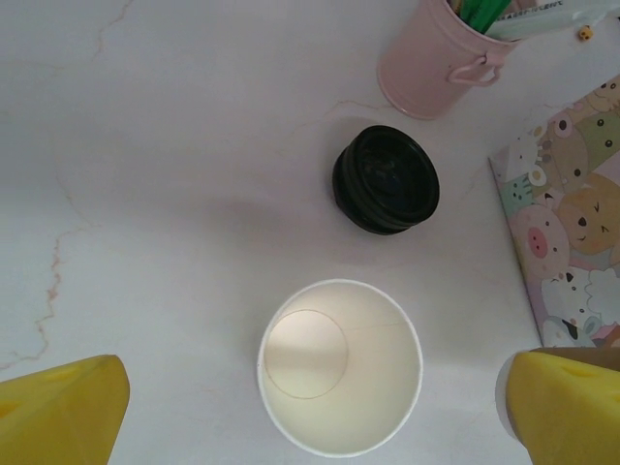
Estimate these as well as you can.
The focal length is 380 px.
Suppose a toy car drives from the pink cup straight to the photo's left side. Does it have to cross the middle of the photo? yes
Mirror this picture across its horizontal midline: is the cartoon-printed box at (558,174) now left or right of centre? right
